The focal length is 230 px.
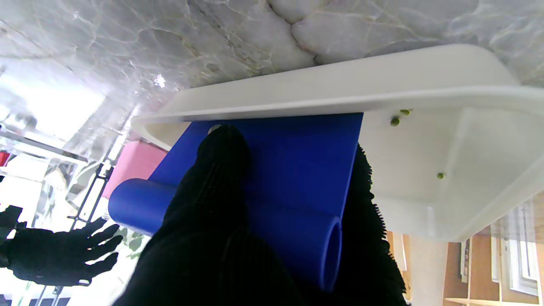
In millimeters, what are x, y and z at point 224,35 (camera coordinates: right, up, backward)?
(-22, 63, -121)

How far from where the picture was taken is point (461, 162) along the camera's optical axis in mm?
168

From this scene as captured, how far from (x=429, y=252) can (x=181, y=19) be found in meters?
0.524

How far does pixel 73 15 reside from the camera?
136 millimetres

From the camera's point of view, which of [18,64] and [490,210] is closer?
[490,210]

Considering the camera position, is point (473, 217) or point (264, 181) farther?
point (473, 217)

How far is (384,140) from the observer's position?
0.583 ft

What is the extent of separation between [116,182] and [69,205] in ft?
4.741

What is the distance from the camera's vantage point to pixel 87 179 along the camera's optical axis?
4.788 ft

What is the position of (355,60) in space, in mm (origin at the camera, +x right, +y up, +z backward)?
(41, 43, -105)

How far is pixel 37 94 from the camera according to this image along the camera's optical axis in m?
0.298

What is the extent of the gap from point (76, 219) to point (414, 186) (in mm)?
1638

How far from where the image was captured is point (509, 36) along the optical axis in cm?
8.4

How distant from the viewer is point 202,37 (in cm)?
12.7

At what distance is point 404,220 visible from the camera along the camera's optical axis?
29.6 centimetres

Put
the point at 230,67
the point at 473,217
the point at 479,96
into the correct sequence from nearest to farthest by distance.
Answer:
the point at 479,96
the point at 230,67
the point at 473,217

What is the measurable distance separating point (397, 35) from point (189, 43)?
0.352 feet

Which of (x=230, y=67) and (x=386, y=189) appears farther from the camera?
(x=386, y=189)

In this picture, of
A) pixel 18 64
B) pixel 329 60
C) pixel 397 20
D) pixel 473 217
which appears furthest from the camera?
pixel 18 64

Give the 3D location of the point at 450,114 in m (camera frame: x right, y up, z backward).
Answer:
(0.105, 0.024, -0.131)

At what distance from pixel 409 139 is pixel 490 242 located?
0.377 m

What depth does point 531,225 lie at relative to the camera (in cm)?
27.8

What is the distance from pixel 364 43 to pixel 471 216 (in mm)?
164
